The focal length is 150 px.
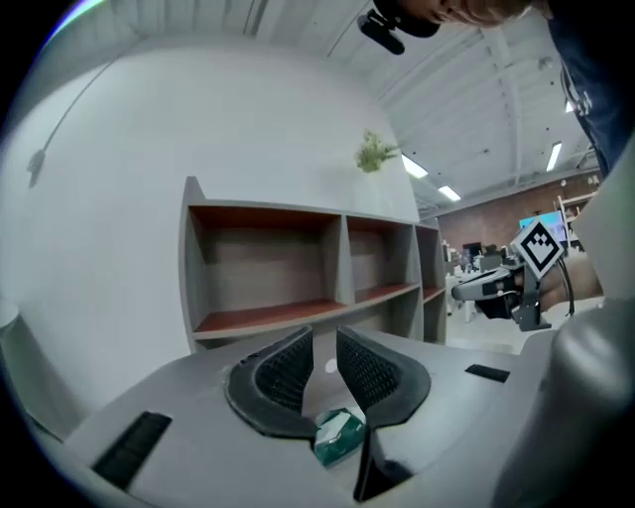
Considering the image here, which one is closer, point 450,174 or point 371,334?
point 371,334

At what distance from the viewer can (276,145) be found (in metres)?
0.416

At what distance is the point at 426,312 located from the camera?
0.638 meters

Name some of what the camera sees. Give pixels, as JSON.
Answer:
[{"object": "pack", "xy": [339, 438]}]

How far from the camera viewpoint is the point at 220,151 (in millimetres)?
335

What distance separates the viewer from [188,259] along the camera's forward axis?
0.198 metres

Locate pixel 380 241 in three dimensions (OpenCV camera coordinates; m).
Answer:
(0.238, -0.045, 0.567)

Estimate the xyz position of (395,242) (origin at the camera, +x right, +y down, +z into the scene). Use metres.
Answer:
(0.290, -0.040, 0.541)

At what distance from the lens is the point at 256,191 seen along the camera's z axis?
1.236 feet

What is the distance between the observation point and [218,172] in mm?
332

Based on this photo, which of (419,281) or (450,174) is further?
(450,174)

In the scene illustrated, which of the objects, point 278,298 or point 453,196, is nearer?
point 278,298

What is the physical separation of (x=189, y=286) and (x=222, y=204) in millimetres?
145

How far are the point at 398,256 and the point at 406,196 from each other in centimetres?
40.4

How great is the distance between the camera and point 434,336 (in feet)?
1.934

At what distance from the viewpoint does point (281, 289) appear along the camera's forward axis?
0.377 meters

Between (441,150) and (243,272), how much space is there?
10.538 feet

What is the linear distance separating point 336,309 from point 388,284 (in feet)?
1.058
